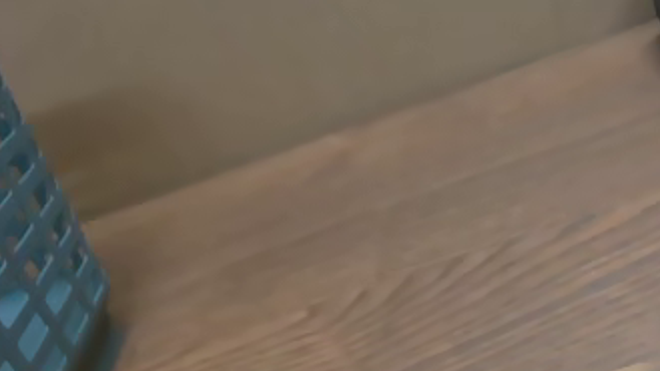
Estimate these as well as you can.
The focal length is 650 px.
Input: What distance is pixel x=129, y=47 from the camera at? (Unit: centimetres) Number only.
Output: 61.8
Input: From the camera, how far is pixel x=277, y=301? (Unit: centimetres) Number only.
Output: 43.3
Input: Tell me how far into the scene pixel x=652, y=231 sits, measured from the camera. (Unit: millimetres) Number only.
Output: 344
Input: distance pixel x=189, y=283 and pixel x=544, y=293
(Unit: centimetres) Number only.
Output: 27.0
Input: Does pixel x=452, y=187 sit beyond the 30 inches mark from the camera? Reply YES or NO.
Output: NO
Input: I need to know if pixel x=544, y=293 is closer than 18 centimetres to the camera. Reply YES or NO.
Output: NO
